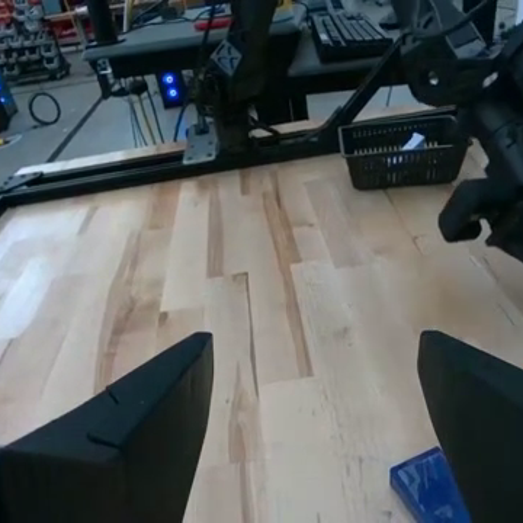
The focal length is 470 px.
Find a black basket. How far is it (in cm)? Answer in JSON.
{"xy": [385, 167], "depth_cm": 57.8}
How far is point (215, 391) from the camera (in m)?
0.358
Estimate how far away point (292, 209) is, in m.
0.585
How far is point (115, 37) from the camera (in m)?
1.033
